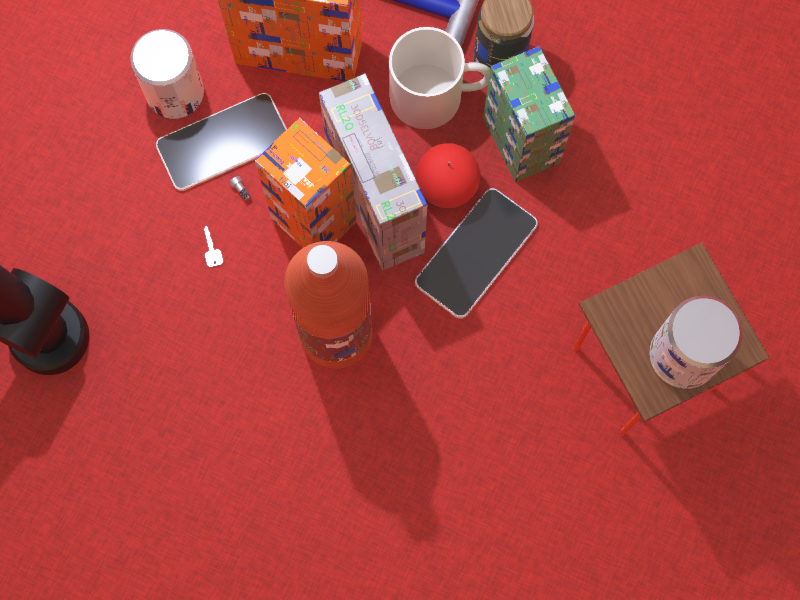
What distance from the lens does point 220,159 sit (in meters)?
1.704

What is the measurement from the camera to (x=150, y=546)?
1.588m

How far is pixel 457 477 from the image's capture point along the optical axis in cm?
160.9

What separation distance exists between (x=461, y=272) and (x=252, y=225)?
26.6 centimetres

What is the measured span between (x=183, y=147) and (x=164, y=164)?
0.105 ft

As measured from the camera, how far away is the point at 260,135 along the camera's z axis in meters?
1.713

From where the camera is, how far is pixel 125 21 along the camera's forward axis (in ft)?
5.782

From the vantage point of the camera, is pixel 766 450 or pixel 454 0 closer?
pixel 766 450

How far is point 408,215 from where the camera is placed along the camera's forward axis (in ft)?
4.961

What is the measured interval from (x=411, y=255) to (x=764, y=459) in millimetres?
487

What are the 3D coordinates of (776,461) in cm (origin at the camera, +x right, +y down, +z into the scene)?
(44.6, 19.1, 161.4)

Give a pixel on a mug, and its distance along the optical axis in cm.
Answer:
[429, 73], 173.9 cm

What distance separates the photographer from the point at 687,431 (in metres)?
1.623

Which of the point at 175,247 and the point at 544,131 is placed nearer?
the point at 544,131

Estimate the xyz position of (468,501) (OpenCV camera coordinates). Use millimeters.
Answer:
(81, 237, 1602)

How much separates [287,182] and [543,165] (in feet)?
1.196

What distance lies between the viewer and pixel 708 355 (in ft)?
4.387
